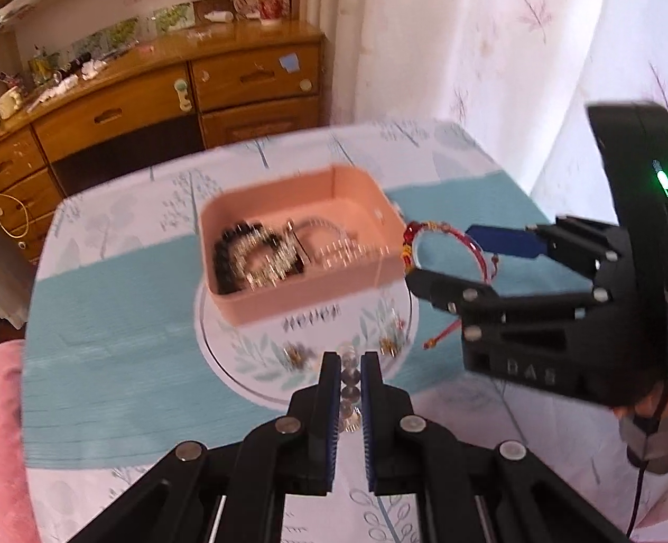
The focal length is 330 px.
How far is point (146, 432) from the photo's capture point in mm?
212

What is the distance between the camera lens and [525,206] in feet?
1.271

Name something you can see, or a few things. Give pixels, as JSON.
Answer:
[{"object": "clear bead strand", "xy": [349, 390]}]

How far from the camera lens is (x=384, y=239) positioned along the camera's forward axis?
1.084 ft

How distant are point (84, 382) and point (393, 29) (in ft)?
2.200

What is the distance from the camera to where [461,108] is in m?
0.494

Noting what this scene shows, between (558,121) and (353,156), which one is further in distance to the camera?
(353,156)

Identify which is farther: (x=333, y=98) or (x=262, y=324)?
(x=333, y=98)

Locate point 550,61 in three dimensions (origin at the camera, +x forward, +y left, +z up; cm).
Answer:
(26.6, -25.8, 25.8)

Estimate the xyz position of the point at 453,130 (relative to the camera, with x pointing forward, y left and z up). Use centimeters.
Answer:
(49.9, -20.4, 24.5)

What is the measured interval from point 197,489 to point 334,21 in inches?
33.95

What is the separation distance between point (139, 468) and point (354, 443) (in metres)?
0.179

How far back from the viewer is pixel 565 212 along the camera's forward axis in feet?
1.110

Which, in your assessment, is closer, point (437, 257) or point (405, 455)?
point (405, 455)

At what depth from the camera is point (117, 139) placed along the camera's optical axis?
27.63 inches

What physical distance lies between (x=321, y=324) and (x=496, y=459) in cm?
22.9

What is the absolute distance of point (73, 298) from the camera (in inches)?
11.06

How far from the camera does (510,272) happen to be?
319 millimetres
